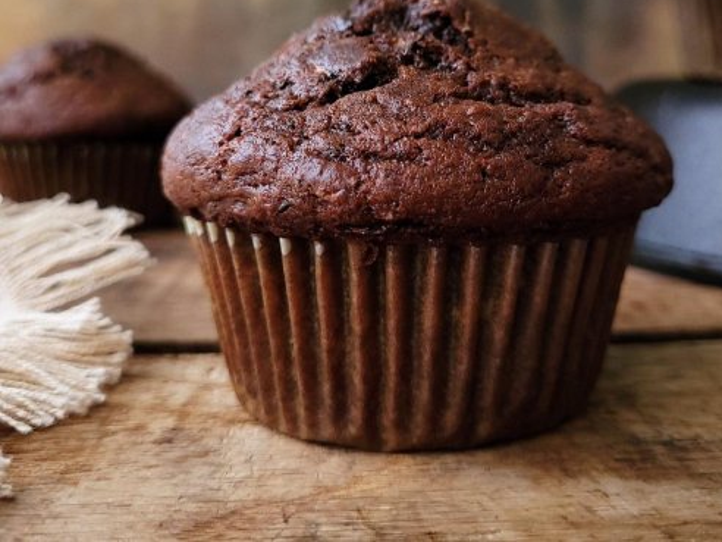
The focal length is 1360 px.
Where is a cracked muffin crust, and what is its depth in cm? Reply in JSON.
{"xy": [414, 132], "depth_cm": 20.9}
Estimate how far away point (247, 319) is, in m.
0.222
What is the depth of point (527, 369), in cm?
21.7
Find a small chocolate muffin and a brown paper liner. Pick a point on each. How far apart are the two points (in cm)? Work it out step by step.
Small chocolate muffin: at (414, 222), depth ≈ 20.3 cm
Brown paper liner: at (410, 332), depth ≈ 21.3 cm
Offset in the image plane ≈ 1.8 cm
Depth offset = 21.3 − 20.3 = 1.0 cm
Straight-line distance = √(offset in the image plane² + depth offset²) = √(1.8² + 1.0²) = 2.1 cm
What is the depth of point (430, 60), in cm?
22.4
